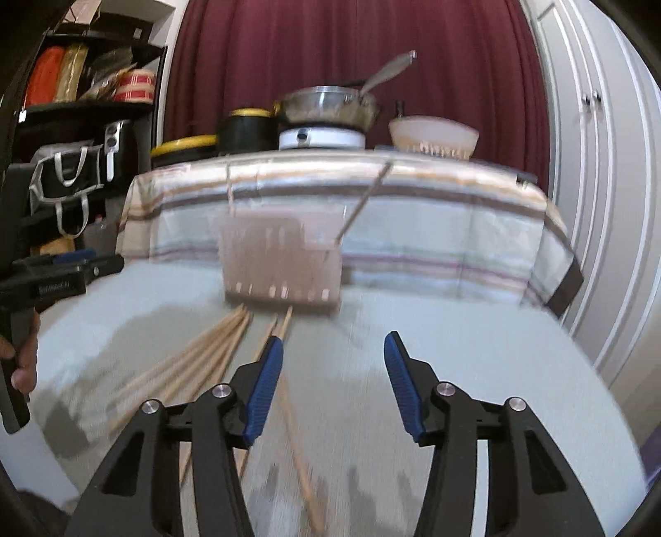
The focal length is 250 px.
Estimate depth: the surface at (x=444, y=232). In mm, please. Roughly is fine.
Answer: 461
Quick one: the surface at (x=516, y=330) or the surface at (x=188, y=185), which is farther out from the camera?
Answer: surface at (x=188, y=185)
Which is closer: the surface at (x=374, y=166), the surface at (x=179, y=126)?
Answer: surface at (x=374, y=166)
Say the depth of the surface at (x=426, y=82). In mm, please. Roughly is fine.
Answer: 744
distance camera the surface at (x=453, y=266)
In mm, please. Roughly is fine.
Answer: 479
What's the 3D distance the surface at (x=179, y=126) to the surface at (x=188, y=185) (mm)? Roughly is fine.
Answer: 764
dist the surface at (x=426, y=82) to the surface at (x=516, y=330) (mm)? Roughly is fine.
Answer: 981
